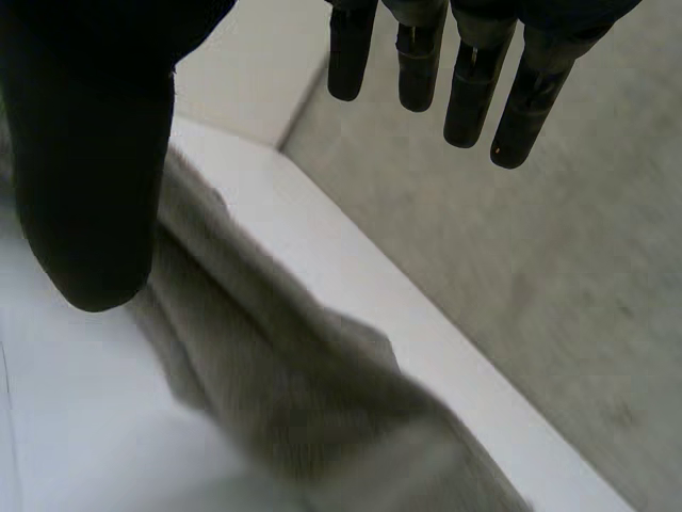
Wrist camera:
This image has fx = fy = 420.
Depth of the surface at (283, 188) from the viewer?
~75.3cm.

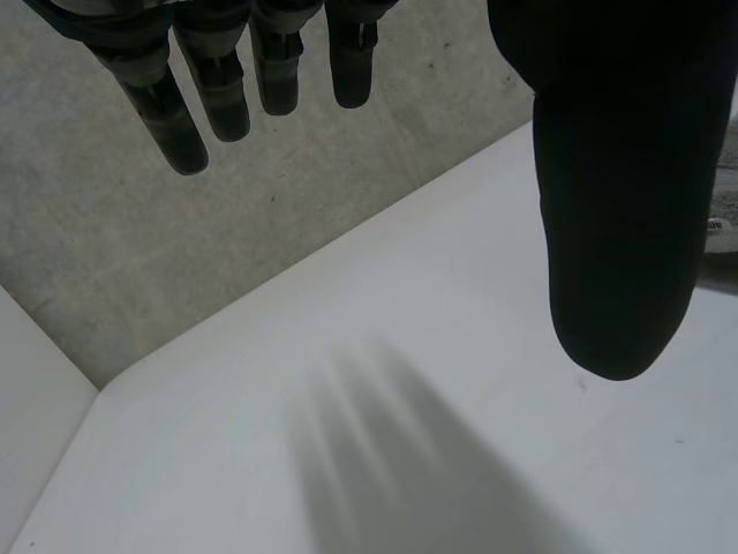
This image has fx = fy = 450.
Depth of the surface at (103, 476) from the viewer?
~41.9cm.

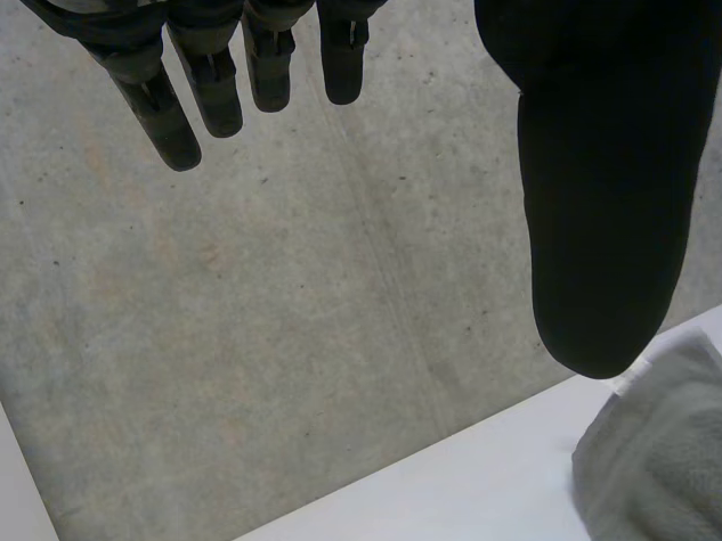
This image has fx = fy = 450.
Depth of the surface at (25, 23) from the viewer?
~62.2cm.

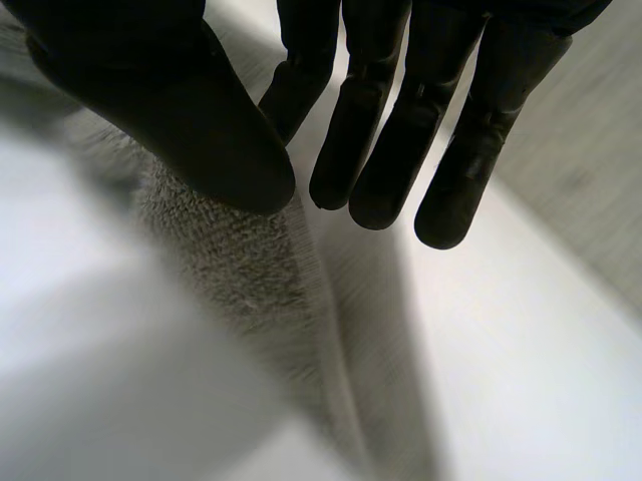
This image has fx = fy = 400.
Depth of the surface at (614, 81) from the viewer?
~47.9cm.

